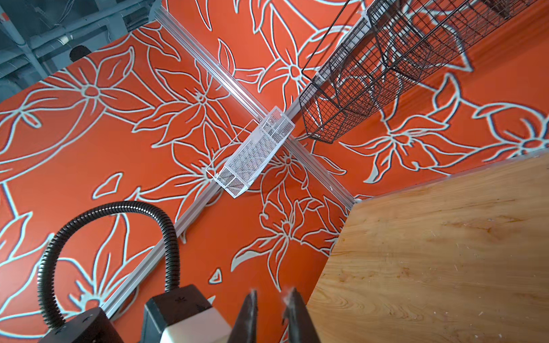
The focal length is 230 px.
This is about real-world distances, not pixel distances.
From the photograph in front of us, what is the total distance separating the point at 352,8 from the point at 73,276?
82.2 cm

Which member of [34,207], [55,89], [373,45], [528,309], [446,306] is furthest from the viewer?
[55,89]

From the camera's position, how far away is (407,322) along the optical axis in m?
0.397

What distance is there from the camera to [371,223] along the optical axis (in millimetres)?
675

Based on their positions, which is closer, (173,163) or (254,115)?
(173,163)

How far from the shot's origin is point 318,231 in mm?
801

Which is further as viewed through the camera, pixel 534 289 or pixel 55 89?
pixel 55 89

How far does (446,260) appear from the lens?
417 millimetres

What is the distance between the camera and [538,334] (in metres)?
0.268

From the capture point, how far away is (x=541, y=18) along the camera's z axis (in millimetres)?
341

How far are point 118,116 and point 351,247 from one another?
0.770 meters

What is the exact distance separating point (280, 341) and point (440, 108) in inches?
23.17

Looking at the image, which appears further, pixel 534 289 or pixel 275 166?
pixel 275 166

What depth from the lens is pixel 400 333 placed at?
39.3 centimetres

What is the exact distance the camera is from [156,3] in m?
0.778

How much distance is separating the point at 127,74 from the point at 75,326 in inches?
28.61

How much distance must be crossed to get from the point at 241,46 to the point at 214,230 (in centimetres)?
52.7

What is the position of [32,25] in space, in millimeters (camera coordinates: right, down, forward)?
(-1819, -1030, 1701)

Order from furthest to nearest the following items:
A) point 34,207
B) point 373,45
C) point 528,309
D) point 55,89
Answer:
point 55,89 > point 34,207 > point 373,45 > point 528,309

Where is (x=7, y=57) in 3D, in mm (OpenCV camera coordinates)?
(-1965, -782, 1661)

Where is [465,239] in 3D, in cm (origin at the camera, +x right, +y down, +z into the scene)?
(35.3, 11.8, 41.6)

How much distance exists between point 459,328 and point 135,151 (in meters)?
0.785

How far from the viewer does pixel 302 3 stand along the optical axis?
1.690 ft
